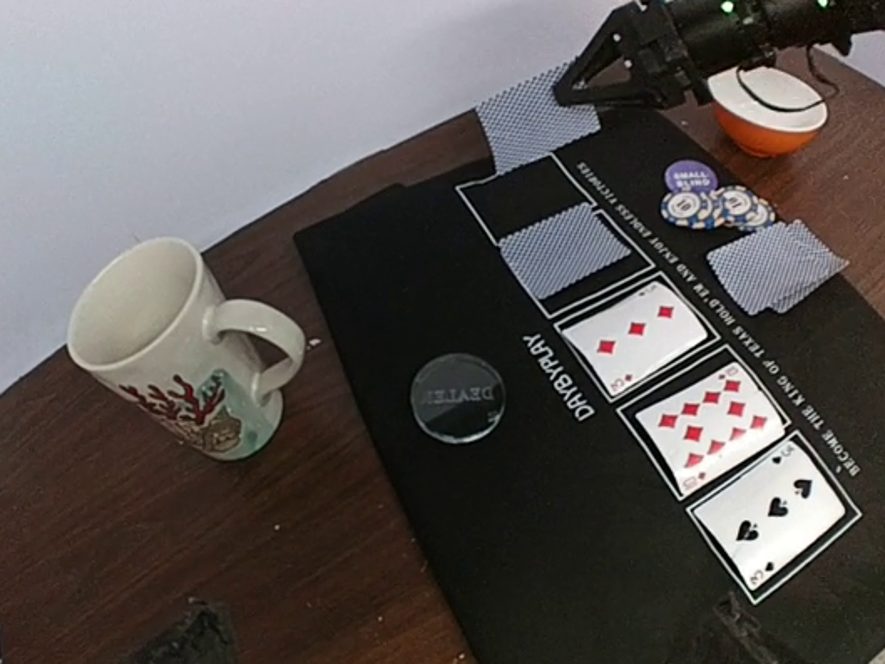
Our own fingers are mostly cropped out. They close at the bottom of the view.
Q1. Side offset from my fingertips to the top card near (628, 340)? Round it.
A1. Should be 11 centimeters to the right.

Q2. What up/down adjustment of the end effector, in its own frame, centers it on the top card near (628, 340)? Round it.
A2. It's 6 centimeters down.

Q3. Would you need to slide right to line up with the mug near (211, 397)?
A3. no

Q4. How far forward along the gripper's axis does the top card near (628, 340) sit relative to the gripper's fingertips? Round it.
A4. Around 27 centimeters to go.

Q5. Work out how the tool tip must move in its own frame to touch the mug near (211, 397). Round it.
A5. Go 15 centimeters to the left, 6 centimeters down and 20 centimeters forward.

